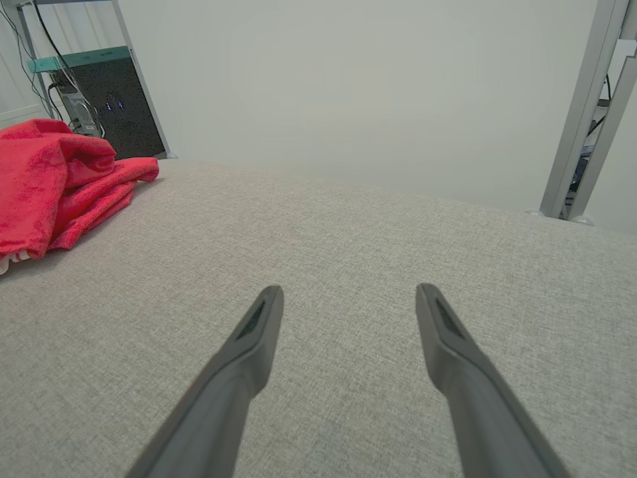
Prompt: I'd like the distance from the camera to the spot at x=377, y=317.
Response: 18.6 cm or so.

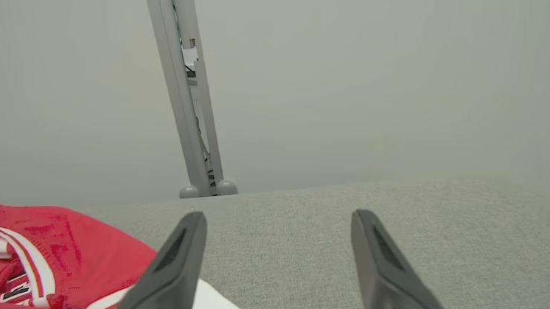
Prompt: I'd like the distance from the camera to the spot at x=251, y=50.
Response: 58.1 cm or so.

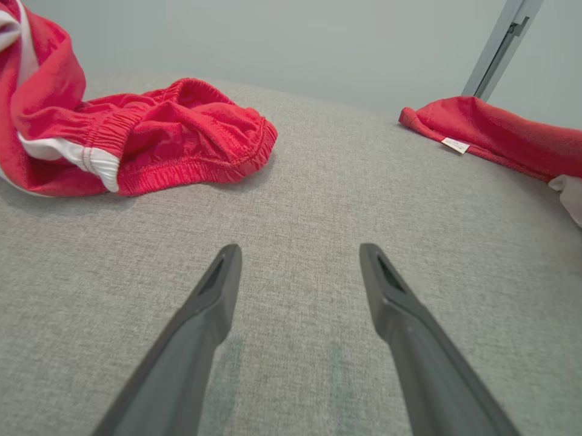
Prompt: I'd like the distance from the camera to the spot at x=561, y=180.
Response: 26.2 cm or so.

